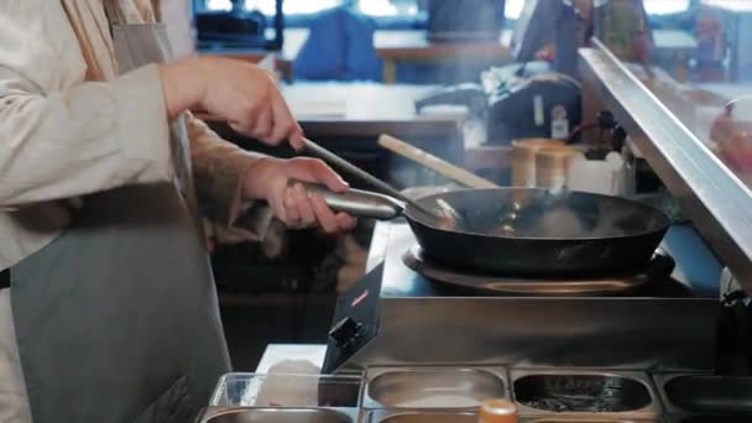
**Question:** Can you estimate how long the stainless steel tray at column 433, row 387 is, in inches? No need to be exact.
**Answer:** 6 in

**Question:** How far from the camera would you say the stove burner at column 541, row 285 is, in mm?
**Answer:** 1734 mm

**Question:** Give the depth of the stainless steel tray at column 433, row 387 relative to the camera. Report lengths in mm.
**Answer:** 1706 mm

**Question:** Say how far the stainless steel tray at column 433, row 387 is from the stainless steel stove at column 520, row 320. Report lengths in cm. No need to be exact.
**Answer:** 12 cm

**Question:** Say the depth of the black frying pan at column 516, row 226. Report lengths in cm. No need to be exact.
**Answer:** 197 cm

